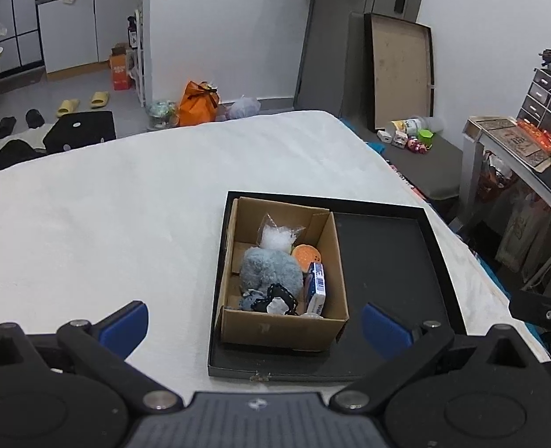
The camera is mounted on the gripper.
**Checking: how far is the bed seen at (92,240) from the grey door seen at (370,6)?
A) 1.37 m B) 0.73 m**
A) 1.37 m

**Estimate the distance from the camera to point (128,157).
A) 0.16 m B) 0.66 m C) 0.33 m**
B) 0.66 m

**Let me know the depth of point (521,87).
A) 1.43 m B) 0.71 m**
B) 0.71 m

